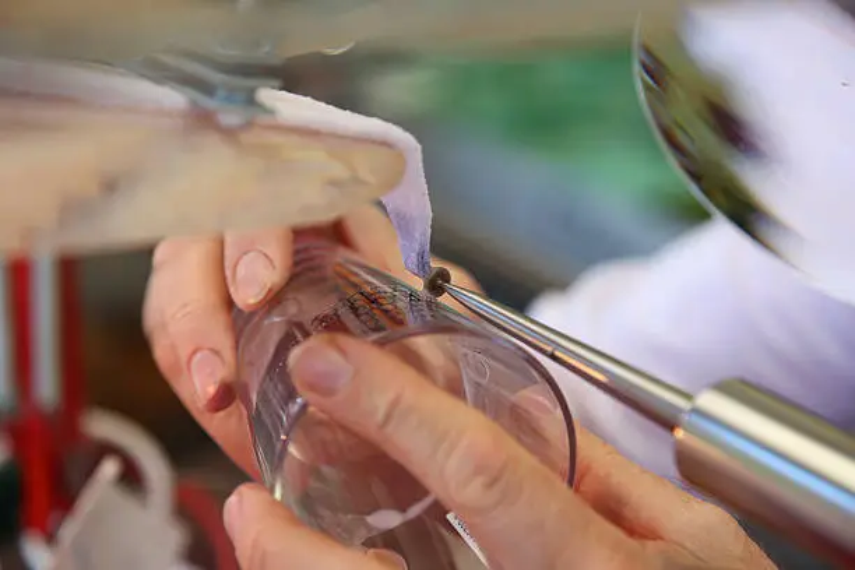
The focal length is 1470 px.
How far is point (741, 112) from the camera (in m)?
0.41
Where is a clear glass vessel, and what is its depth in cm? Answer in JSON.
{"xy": [347, 458], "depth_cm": 35.7}
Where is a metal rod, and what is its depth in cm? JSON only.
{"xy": [584, 361], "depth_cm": 32.9}
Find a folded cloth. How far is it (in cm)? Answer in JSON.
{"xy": [377, 132], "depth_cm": 31.8}
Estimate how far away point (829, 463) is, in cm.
27.3
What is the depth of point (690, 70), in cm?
38.6
